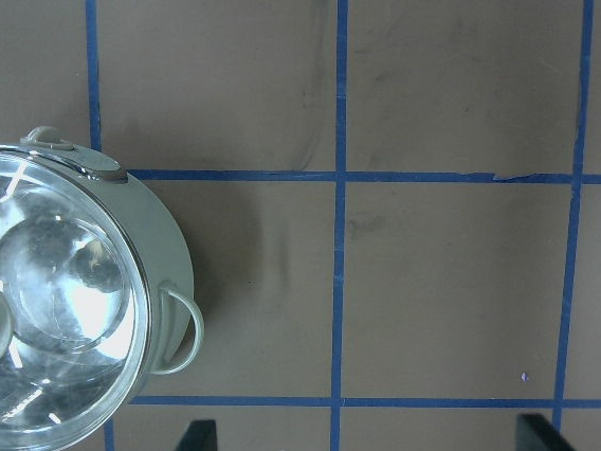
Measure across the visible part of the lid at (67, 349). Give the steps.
True size ≈ 21.4 cm
Edge pixels: (67, 175), (67, 445)
Size in pixels = 445 − 175 = 270 px
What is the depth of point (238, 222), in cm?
49.7
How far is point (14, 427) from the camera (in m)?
0.404
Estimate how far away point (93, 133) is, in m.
0.484
